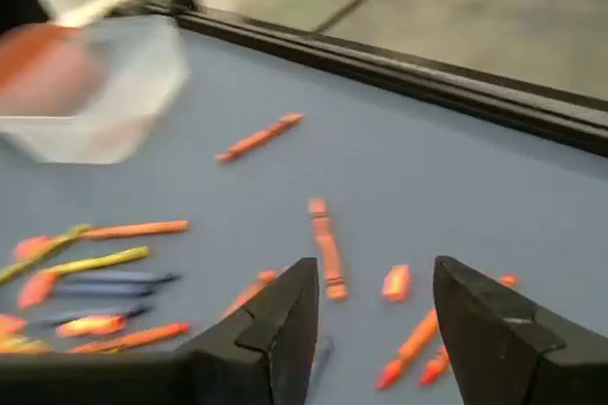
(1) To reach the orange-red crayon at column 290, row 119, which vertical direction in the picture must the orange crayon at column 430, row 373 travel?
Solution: up
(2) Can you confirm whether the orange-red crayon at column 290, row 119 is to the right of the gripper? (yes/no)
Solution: no
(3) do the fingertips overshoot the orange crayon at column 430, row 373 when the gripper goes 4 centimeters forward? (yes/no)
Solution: no
